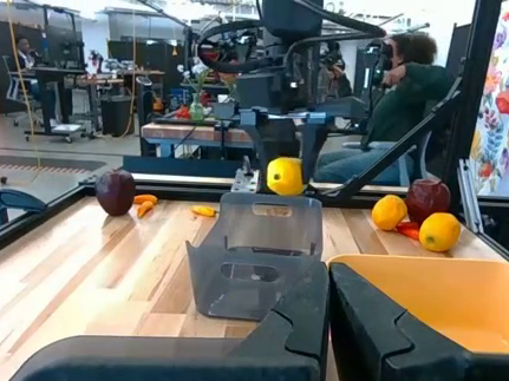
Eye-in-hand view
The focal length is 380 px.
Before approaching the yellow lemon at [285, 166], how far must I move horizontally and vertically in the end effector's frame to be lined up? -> Left: 2.5cm, then down: 4.5cm.
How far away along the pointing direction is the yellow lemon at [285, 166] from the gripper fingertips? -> 35.1cm.
